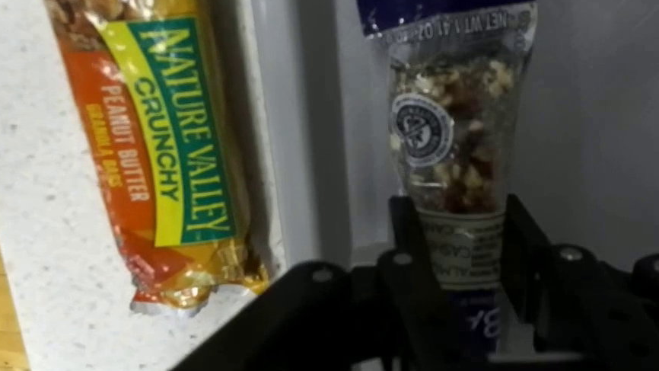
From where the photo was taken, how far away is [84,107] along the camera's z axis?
0.15 m

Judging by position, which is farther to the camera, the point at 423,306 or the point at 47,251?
the point at 47,251

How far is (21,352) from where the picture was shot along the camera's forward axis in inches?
57.06

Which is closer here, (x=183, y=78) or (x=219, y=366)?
(x=219, y=366)

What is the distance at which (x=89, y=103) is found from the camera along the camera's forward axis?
0.15m

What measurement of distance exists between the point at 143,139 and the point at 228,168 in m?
0.03

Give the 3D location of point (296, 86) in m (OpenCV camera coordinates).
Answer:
(-0.009, -0.027, 0.152)

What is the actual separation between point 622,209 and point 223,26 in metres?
0.14

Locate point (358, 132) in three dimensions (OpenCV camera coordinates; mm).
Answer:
(9, -16, 173)

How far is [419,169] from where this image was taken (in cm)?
14.8

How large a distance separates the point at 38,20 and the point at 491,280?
153 millimetres

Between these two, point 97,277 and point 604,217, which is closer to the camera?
point 604,217

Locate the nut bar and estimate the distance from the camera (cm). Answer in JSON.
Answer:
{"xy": [455, 133], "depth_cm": 14.1}

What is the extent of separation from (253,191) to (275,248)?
0.02 meters

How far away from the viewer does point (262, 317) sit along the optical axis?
4.20 inches

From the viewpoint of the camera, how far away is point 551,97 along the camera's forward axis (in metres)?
0.16

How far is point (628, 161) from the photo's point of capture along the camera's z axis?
6.62 inches

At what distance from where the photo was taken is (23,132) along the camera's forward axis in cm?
18.7
